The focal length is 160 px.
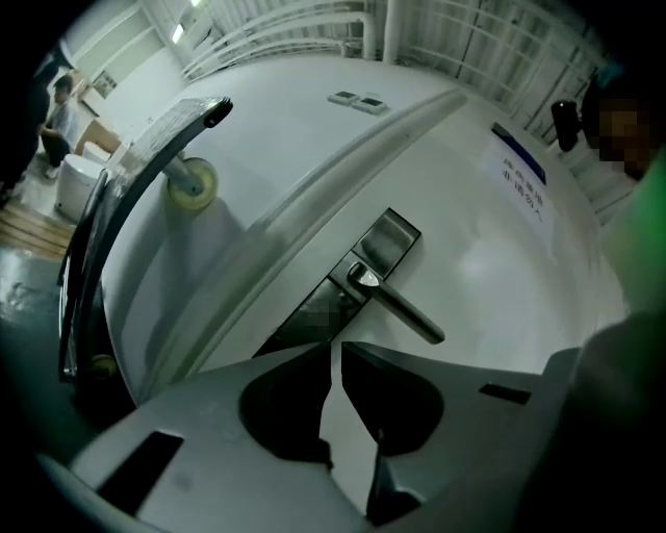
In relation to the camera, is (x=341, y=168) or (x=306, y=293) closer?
(x=306, y=293)

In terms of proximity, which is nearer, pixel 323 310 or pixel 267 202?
pixel 323 310

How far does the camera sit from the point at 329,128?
13.69 inches

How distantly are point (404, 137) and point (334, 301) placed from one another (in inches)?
15.48

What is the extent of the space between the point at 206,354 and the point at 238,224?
0.266 metres

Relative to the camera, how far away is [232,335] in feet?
0.728

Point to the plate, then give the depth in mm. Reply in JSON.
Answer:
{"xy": [383, 248], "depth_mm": 224}

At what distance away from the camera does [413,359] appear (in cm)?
7.0

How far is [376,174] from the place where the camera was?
0.265 metres

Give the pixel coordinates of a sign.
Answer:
(520, 177)

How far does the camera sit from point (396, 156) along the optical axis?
0.273 metres

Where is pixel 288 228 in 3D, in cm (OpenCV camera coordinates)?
(-8.1, -6.5, 26.2)

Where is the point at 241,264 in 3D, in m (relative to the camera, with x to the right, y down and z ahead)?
(-0.166, -0.002, 0.255)

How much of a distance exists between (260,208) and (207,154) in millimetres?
395

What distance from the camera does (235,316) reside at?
23.3cm

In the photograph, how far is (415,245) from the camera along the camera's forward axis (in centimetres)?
23.4

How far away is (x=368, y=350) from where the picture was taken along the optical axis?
93 millimetres

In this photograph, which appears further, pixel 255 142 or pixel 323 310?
pixel 255 142

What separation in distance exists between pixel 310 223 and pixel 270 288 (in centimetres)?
12.7
